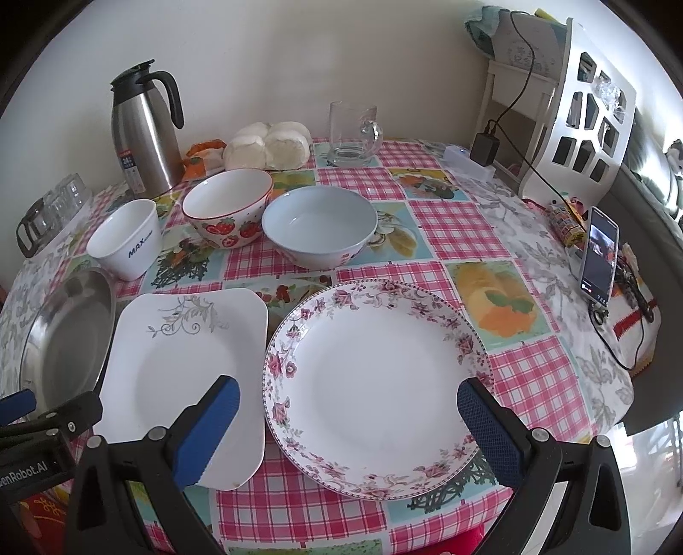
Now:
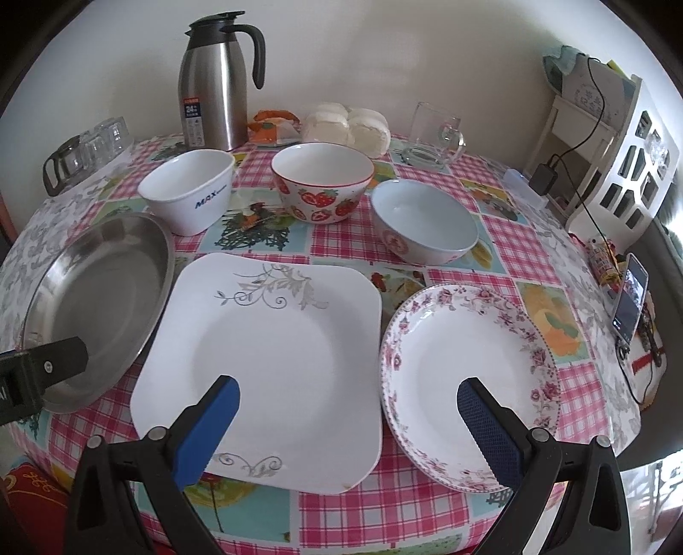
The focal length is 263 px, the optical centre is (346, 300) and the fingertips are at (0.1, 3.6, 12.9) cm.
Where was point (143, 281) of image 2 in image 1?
[101, 327]
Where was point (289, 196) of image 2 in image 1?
[199, 231]
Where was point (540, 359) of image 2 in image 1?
[468, 347]
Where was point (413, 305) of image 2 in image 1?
[302, 313]
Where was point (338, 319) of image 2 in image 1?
[237, 337]
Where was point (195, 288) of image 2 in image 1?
[131, 327]
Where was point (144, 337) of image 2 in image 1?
[98, 374]
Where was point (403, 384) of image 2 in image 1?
[298, 390]
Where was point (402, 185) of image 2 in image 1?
[298, 194]
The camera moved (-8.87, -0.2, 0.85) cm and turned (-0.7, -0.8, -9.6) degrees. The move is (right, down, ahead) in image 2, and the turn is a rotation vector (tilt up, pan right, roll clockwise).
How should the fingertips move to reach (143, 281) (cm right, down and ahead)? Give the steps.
In image 1: (101, 327)
Lens distortion: too large to triangulate
Depth: about 21.1 cm
Right of the camera: about -20.9 cm
Down from the camera: about -2.0 cm
Offset = (right, down, depth) - fingertips = (-20.9, -2.0, 21.1) - (0.1, 3.6, 12.9) = (-21.0, -5.6, 8.2) cm
Is that point where the fingertips would close? no
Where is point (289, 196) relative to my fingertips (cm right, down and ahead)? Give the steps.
In image 1: (199, 231)
Lens distortion: too large to triangulate
Depth: about 24.8 cm
Right of the camera: about -5.8 cm
Down from the camera: about -10.6 cm
Offset = (right, down, depth) - fingertips = (-5.8, -10.6, 24.8) - (0.1, 3.6, 12.9) = (-5.9, -14.2, 11.9) cm
Is that point where the fingertips would close? no
